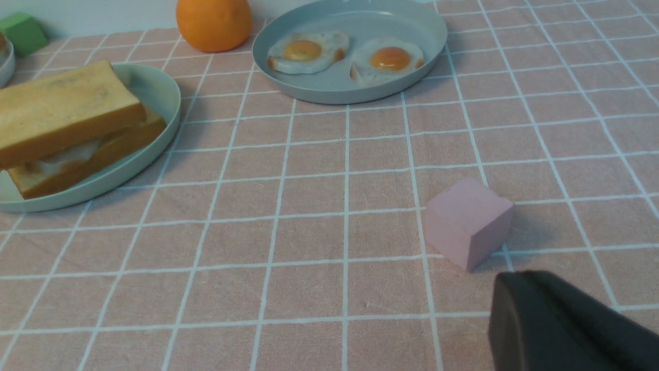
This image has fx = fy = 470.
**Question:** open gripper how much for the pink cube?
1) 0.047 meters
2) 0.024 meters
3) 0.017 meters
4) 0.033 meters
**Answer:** 1) 0.047 meters

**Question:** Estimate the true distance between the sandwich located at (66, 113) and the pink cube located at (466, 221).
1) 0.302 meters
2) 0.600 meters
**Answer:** 1) 0.302 meters

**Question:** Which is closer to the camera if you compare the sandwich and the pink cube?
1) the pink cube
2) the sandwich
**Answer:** 1) the pink cube

